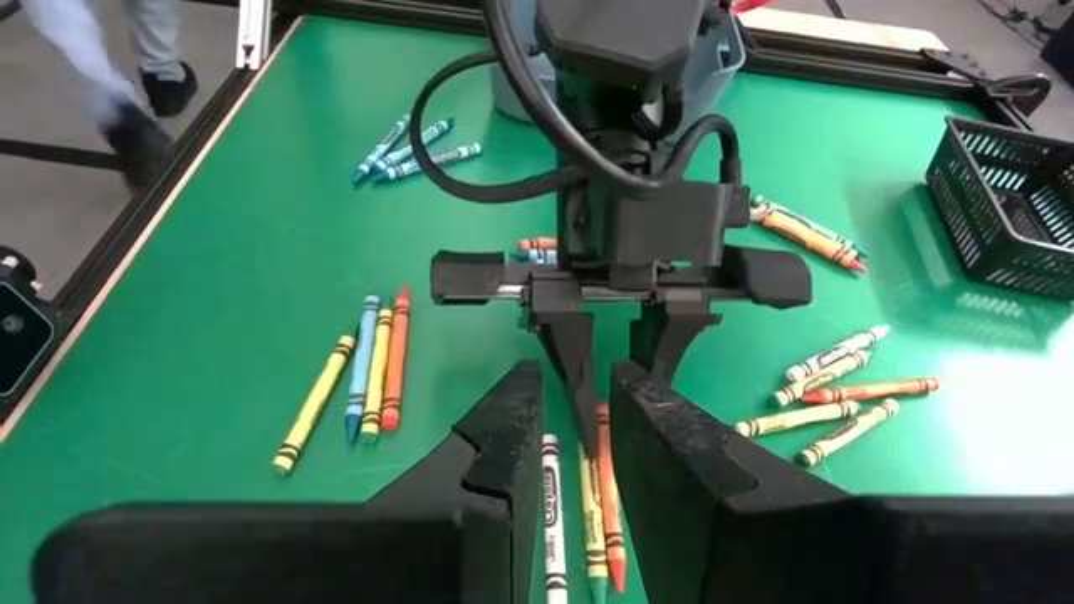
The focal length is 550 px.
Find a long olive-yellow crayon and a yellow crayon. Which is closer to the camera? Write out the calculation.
Long olive-yellow crayon: at (286, 460), depth ≈ 25.4 cm
Yellow crayon: at (375, 395), depth ≈ 28.0 cm
Depths: 25.4 < 28.0
Answer: long olive-yellow crayon
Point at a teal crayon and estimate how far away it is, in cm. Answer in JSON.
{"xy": [366, 333], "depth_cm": 30.2}
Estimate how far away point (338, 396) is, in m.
0.284
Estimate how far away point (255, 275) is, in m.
0.328
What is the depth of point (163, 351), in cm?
28.9
